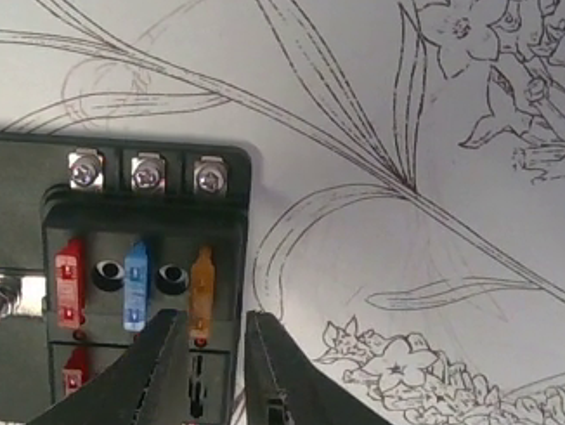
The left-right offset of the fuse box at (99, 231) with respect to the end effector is 0.024 metres left.
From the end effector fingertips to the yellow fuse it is 0.016 metres.
